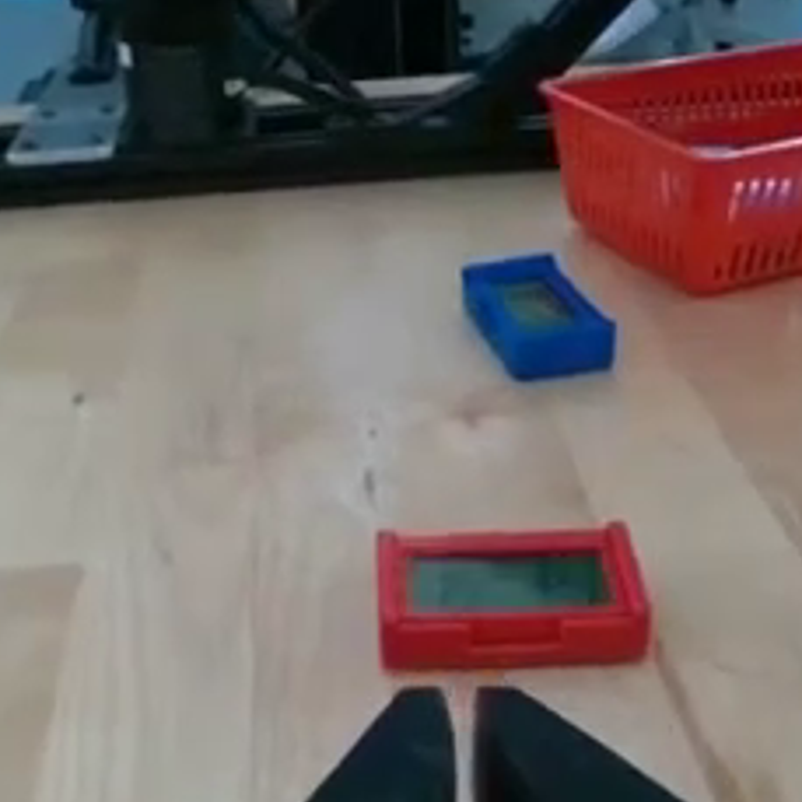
If I flick the blue block near [551, 337] sideways toward whichever left-or-right border of the image is closest, does it go right or left?
A) left
B) right
B
With y pointing up, when moving the mouse from the red clock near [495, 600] to the blue block near [551, 337], is the vertical offset positive or negative?
A) negative
B) positive
B
With y measured upward from the image's bottom edge, which of the red clock or the blue block near [551, 337] comes first when sorting by y descending?
A) the blue block
B) the red clock
A
